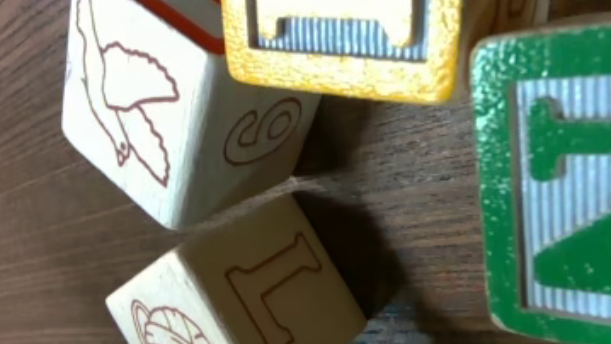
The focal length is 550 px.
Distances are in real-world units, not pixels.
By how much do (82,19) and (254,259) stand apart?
1.77 inches

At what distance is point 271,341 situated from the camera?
8.9 cm

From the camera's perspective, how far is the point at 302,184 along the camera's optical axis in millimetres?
107

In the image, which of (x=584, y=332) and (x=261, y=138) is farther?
(x=261, y=138)

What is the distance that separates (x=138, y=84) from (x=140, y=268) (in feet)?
0.277

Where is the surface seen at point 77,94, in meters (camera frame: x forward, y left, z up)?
(0.090, 0.035, 0.012)

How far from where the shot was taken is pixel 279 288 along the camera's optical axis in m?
0.094

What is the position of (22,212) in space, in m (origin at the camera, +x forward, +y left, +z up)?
(0.185, 0.090, -0.013)

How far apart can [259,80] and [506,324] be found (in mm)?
38

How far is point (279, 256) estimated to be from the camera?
97mm

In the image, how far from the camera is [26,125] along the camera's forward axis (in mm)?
166

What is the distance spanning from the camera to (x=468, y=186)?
0.086 m

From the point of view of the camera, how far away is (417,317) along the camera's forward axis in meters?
0.099

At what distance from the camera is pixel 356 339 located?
0.361ft

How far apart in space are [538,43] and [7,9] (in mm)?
150

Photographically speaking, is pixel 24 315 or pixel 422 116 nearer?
pixel 422 116

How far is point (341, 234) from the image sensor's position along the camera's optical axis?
10.5 cm

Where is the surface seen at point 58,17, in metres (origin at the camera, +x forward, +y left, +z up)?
(0.141, 0.060, 0.038)

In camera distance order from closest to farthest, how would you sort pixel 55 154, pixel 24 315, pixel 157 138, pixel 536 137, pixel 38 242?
pixel 536 137 → pixel 157 138 → pixel 55 154 → pixel 38 242 → pixel 24 315

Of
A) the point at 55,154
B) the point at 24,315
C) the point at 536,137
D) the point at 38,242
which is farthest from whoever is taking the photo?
the point at 24,315

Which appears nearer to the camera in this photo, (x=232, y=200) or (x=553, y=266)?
(x=553, y=266)

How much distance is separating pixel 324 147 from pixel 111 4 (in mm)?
42

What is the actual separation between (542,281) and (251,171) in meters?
0.053
